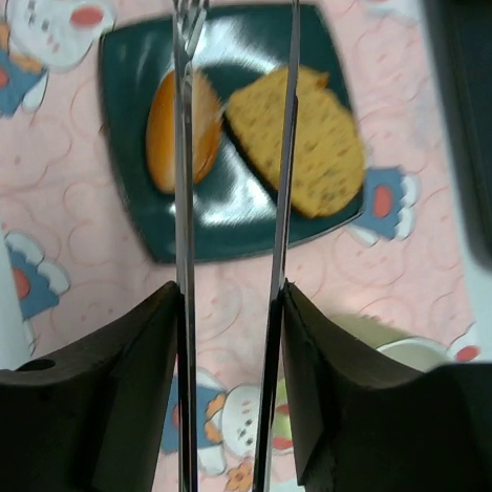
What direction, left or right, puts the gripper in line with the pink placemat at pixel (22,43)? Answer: left
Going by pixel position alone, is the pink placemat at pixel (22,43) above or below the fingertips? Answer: above
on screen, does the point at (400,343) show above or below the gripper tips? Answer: below
